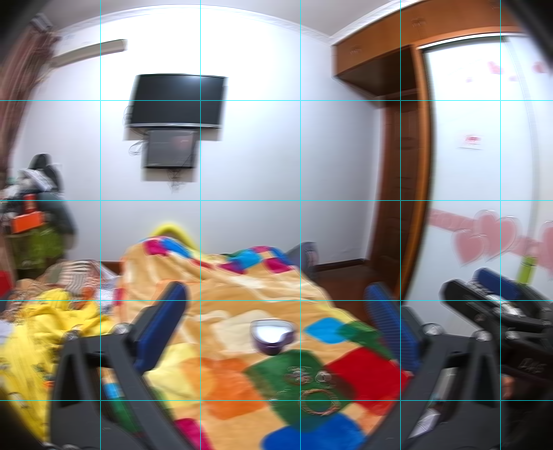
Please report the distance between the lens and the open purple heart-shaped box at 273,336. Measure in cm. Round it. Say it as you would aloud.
forty-one centimetres
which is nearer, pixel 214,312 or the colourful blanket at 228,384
the colourful blanket at 228,384
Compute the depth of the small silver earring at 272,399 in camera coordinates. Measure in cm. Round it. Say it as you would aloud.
twenty-six centimetres
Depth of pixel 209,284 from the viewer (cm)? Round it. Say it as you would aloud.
sixty-five centimetres
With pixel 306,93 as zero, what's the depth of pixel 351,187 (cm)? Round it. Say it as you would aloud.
forty-two centimetres
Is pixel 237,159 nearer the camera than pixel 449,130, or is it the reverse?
pixel 449,130
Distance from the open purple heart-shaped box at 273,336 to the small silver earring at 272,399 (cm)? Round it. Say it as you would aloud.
sixteen centimetres
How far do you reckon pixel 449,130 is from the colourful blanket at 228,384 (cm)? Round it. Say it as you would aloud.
one hundred forty-eight centimetres
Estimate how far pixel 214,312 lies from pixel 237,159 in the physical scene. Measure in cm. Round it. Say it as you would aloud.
one hundred thirty-four centimetres
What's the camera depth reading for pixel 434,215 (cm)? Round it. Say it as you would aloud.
one hundred two centimetres
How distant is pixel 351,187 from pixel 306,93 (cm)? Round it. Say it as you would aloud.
one hundred six centimetres
